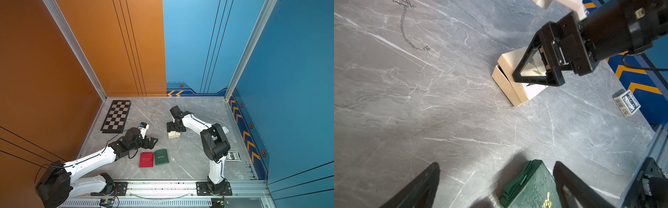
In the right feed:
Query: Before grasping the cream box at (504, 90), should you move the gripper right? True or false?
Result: True.
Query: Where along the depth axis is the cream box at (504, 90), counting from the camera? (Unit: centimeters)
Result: Its depth is about 24.2 cm.
